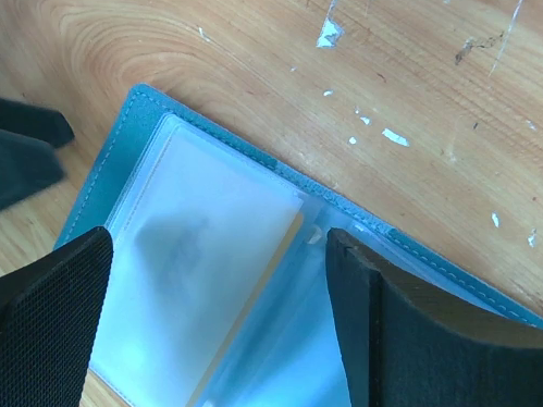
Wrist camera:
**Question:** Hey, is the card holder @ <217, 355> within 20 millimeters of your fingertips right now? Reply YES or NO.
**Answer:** NO

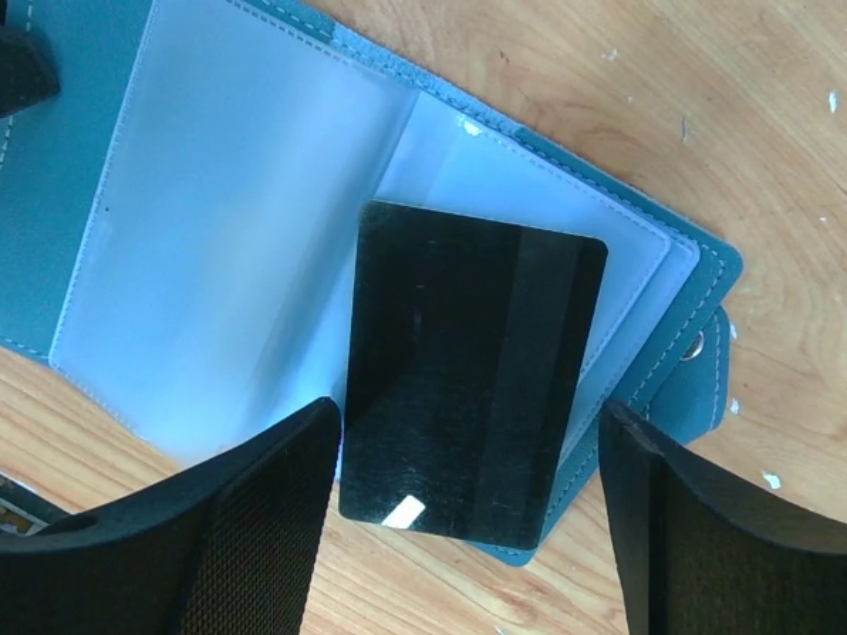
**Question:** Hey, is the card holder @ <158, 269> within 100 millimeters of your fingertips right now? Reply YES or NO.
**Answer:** YES

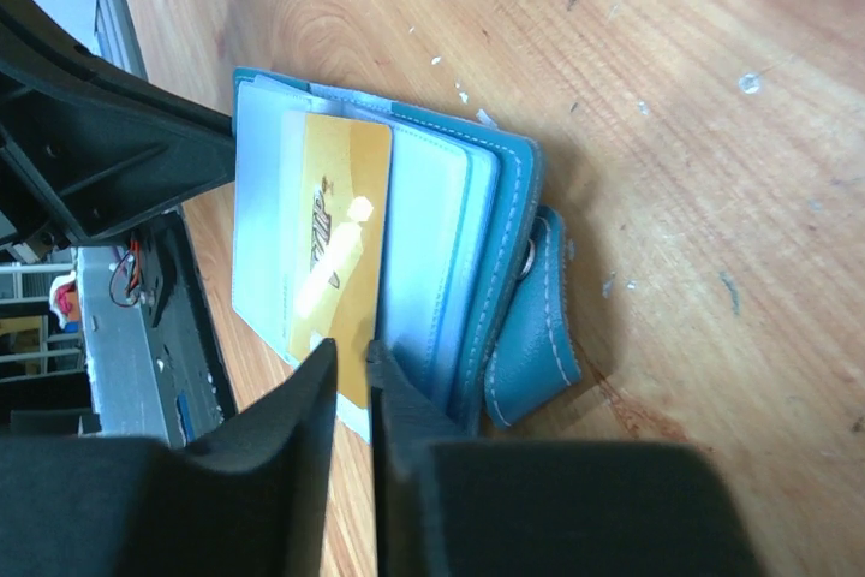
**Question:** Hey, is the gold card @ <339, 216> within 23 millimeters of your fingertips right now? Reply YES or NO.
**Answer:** NO

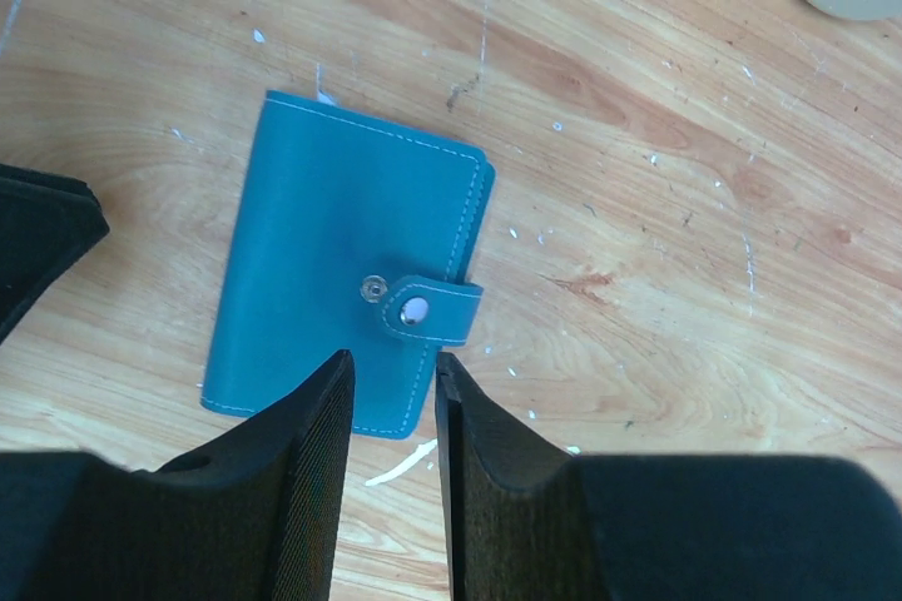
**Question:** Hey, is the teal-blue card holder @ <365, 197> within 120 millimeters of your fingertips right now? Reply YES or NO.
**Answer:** YES

